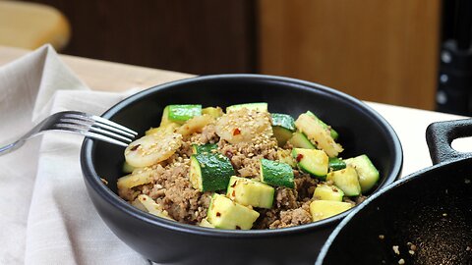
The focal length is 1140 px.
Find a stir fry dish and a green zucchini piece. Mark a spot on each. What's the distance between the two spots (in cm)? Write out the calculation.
Stir fry dish: at (243, 169), depth ≈ 66.5 cm
Green zucchini piece: at (229, 214), depth ≈ 62.0 cm
Gap across the image ≈ 2.5 cm
Depth gap = 66.5 - 62.0 = 4.5 cm
Distance = √(gap across the image² + depth gap²) = √(2.5² + 4.5²) = 5.1 cm
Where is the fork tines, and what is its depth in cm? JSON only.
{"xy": [94, 128], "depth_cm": 70.2}
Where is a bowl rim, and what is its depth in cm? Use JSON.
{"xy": [230, 233], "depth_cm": 60.0}
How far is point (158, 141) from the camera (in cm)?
69.5
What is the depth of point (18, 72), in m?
0.844
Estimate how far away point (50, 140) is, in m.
0.771
